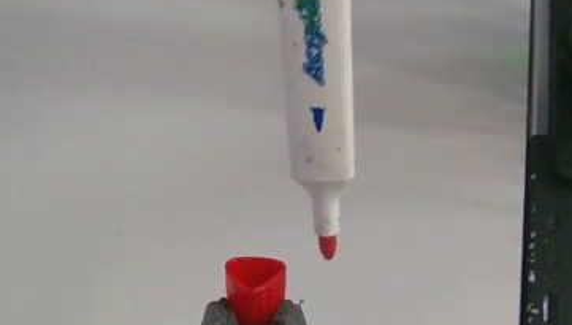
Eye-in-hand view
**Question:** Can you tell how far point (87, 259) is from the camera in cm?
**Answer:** That's 38.2 centimeters.

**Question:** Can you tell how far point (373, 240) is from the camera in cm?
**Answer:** That's 39.3 centimeters.

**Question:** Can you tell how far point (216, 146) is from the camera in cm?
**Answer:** That's 42.6 centimeters.

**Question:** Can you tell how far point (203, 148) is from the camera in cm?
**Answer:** That's 42.5 centimeters.

